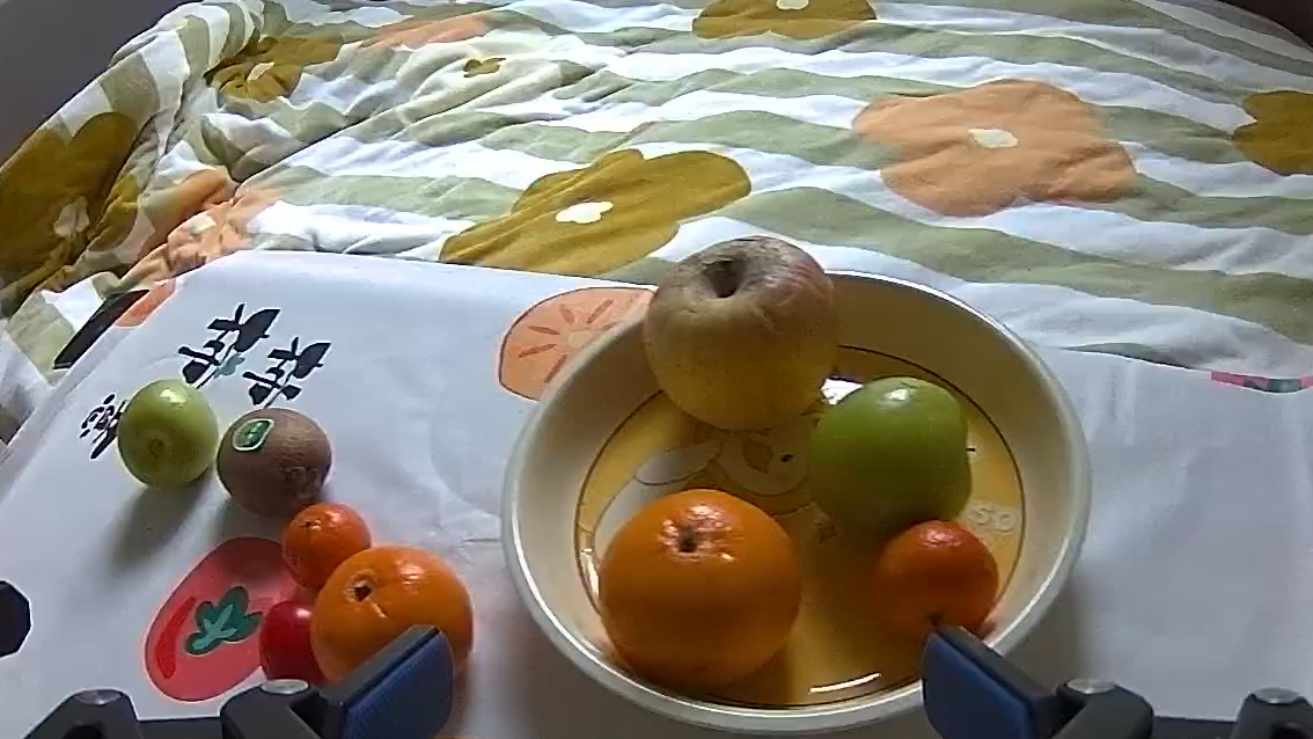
Along the image's vertical axis, the tangerine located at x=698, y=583 is displaced from the apple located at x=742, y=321 in this direction: down.
The vertical direction in the picture that takes the apple to the bowl located at x=576, y=478 is down.
